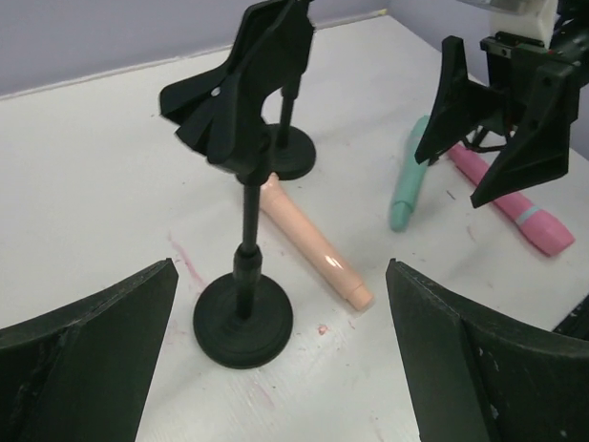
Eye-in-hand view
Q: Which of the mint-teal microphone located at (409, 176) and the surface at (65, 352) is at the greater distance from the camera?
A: the mint-teal microphone located at (409, 176)
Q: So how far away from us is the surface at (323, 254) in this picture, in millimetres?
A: 448 millimetres
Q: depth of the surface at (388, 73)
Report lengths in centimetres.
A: 75.5 centimetres
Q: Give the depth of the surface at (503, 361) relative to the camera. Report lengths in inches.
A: 2.6 inches
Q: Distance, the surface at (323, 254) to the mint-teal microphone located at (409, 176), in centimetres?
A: 19.9 centimetres
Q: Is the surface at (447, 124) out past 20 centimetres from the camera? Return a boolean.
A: true
